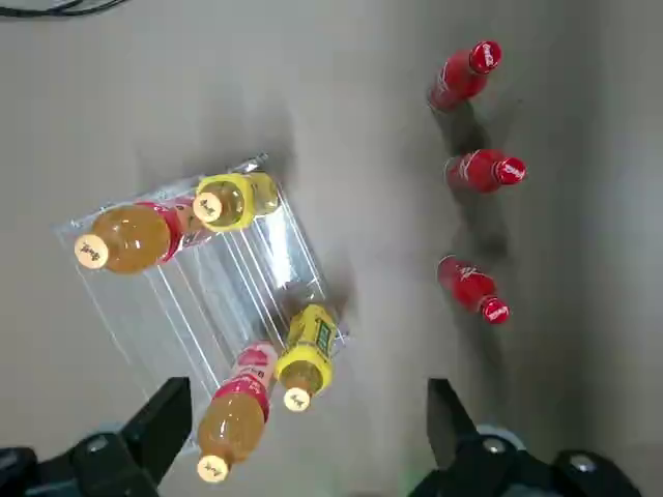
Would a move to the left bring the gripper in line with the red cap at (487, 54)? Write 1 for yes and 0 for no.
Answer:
0
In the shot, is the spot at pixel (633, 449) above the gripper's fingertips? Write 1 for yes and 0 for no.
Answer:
0
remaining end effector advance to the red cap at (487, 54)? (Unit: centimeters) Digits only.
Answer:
25.7
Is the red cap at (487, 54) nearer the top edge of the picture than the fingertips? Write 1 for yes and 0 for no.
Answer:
1
